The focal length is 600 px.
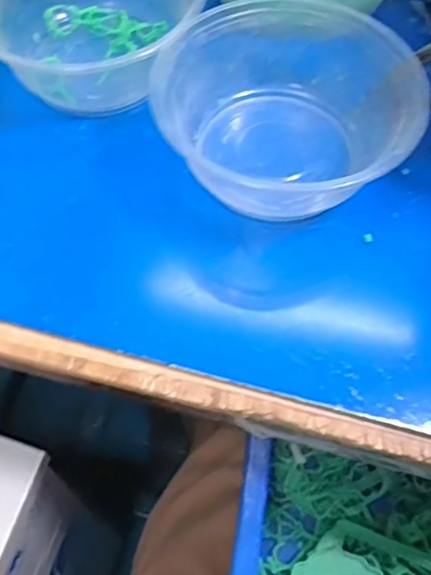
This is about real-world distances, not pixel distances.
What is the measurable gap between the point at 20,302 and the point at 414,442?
195mm

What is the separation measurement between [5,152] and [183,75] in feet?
0.383

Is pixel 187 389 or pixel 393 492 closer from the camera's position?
pixel 187 389

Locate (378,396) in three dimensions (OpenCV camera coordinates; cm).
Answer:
(7.2, 4.7, 28.6)

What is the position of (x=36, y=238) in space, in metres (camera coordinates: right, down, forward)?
(-0.098, -0.027, 0.323)

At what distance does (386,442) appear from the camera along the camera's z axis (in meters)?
0.282

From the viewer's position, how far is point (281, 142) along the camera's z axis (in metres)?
0.345

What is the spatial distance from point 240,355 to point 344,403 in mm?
50

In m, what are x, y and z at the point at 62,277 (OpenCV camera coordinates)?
(-0.079, -0.006, 0.311)

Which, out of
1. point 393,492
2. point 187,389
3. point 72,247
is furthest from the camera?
point 393,492

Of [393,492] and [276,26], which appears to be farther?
[393,492]

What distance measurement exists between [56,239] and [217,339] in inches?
4.04

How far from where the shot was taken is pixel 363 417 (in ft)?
0.926

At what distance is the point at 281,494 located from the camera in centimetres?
39.6

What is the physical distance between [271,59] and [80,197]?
140 mm

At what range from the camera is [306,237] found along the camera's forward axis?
0.324m

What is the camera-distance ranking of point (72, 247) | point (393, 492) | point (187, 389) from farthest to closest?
point (393, 492) > point (72, 247) > point (187, 389)

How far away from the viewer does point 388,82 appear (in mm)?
312

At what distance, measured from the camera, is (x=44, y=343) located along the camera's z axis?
0.294m

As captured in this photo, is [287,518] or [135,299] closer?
[135,299]

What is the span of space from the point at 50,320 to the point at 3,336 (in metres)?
0.024

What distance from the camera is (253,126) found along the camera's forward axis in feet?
1.141

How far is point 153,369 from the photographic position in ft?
0.955
